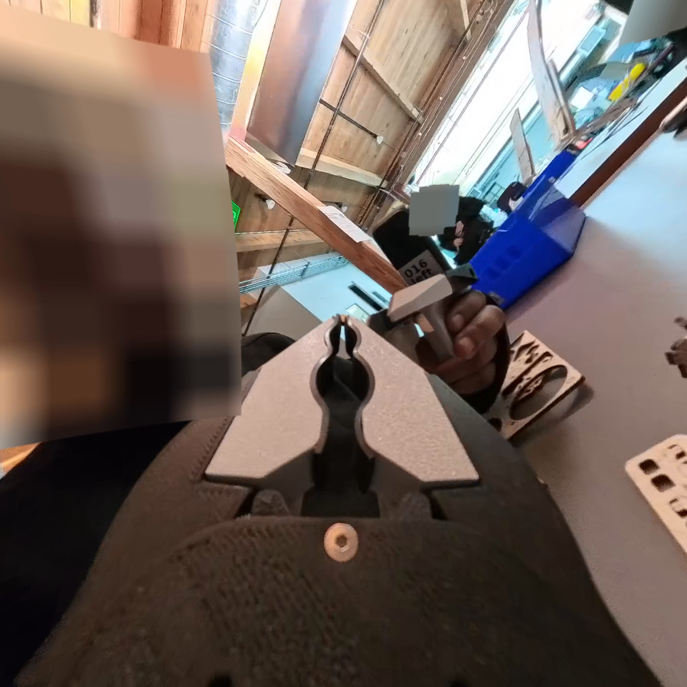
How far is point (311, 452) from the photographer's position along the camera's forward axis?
0.069m

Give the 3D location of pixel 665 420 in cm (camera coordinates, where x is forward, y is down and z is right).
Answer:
(12.5, 3.3, 14.0)

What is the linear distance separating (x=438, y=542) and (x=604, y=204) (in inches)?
25.46

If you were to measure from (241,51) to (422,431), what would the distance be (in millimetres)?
2503

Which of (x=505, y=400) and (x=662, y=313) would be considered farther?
(x=505, y=400)

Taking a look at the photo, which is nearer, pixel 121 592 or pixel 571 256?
pixel 121 592

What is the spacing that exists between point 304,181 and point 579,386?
177.16 inches

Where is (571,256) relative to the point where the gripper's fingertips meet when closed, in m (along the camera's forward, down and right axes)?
(0.259, -0.110, 0.325)

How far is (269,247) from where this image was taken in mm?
4057

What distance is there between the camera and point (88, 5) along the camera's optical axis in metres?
1.606

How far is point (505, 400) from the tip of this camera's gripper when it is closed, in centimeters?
18.5

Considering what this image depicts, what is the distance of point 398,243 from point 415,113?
603.5 cm

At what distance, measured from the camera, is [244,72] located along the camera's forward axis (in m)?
2.001

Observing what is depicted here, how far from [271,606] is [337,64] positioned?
14.855 feet

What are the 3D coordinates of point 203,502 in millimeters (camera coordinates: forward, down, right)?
(59, 33, -29)

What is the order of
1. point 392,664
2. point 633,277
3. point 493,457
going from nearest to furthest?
point 392,664 → point 493,457 → point 633,277

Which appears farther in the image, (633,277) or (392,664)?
(633,277)

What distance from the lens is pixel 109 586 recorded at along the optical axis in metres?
0.048

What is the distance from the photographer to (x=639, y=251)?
0.256 meters

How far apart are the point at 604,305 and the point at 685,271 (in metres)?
0.057

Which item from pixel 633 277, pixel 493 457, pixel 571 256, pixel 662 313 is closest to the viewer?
pixel 493 457

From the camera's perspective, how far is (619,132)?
716 millimetres

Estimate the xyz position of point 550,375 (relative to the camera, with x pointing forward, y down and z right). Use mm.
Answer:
(231, 25, 166)

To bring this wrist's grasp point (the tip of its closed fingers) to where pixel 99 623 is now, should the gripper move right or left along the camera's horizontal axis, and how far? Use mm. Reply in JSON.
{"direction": "left", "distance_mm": 37}

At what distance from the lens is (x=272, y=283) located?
4.292 m

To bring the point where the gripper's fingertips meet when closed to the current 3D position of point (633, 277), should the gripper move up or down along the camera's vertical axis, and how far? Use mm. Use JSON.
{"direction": "up", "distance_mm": 39}

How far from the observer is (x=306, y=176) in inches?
156.70
